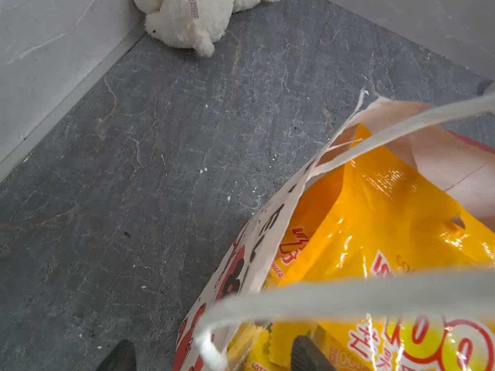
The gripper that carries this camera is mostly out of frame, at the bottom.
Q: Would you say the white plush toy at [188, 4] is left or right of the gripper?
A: Left.
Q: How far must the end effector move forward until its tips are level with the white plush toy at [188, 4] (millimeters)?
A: Approx. 405 millimeters.
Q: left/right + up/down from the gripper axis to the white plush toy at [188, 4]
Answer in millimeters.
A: 31 millimeters to the left; 149 millimeters up.
